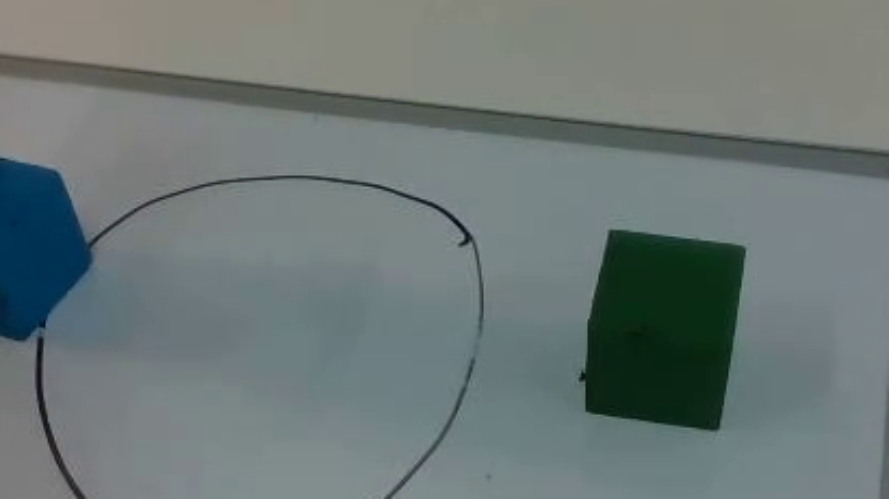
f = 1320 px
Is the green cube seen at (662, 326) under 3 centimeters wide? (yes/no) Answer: No.
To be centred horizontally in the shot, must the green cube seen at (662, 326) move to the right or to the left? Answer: left
